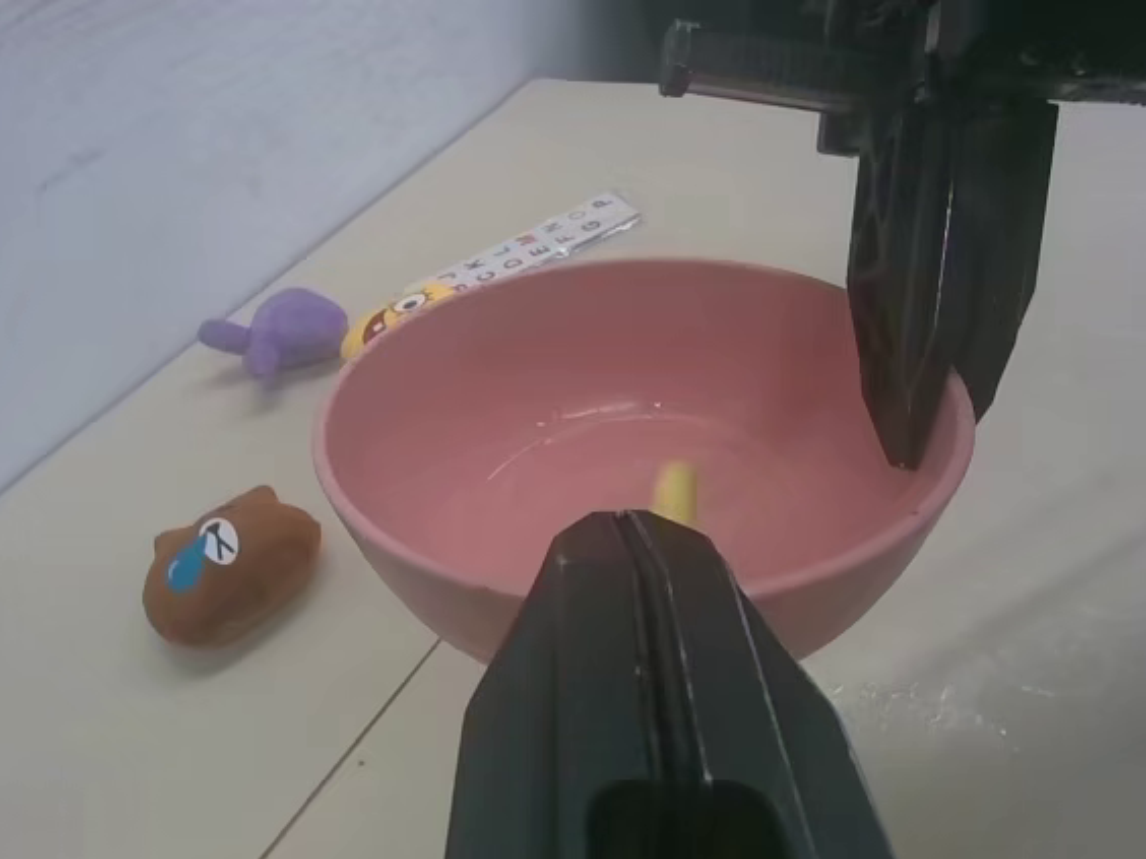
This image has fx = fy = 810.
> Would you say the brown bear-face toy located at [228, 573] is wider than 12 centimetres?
no
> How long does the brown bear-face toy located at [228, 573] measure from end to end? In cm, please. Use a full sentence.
The real-world length of the brown bear-face toy located at [228, 573] comes to approximately 9.3 centimetres.
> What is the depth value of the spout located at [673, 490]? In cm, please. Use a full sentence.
In camera coordinates, the spout located at [673, 490] has a depth of 18.6 centimetres.
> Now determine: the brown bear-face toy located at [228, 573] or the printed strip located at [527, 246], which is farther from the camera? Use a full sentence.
Between the brown bear-face toy located at [228, 573] and the printed strip located at [527, 246], the more distant from the lens is the printed strip.
